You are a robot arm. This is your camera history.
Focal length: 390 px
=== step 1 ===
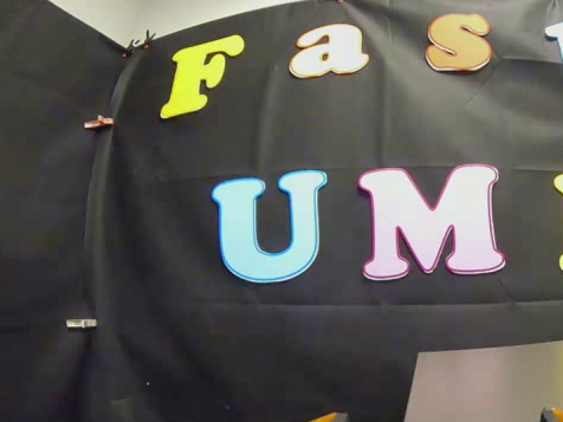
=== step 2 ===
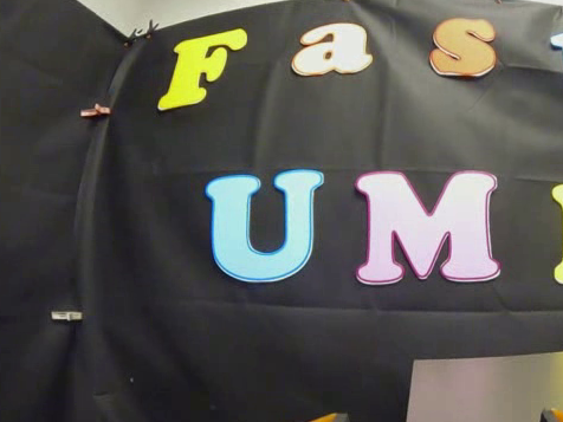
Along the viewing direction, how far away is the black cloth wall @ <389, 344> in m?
0.829 metres
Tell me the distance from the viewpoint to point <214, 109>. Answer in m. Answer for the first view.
1.165 metres
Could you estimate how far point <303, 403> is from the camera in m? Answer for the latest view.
0.867 metres
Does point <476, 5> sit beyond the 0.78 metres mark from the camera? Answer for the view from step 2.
Yes
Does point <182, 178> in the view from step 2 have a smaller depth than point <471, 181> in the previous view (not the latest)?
No
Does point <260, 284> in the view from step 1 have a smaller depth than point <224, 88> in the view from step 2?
Yes
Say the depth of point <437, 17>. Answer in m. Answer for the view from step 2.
1.001 metres
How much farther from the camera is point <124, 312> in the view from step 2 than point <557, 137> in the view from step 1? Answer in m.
0.289 metres
